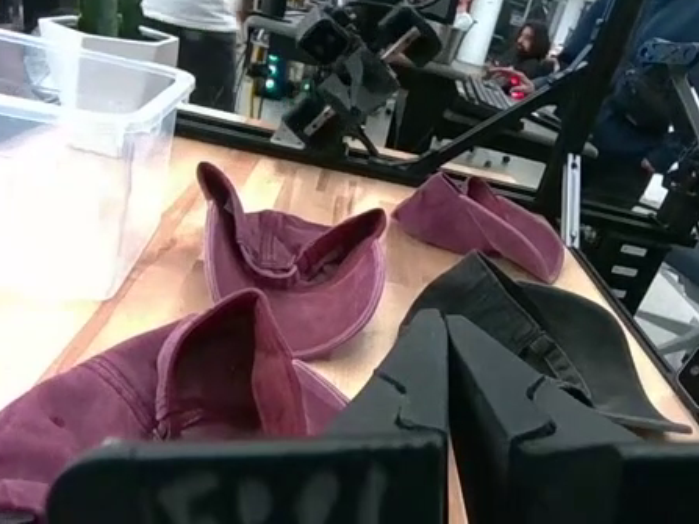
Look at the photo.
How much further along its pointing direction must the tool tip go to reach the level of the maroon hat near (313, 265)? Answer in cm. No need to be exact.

33 cm

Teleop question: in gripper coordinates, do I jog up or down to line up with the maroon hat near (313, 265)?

down

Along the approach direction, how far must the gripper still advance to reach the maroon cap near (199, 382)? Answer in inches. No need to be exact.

5 in

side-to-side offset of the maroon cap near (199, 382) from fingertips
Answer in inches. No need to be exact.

left 5 in

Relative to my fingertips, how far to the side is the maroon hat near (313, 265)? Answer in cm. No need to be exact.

left 9 cm

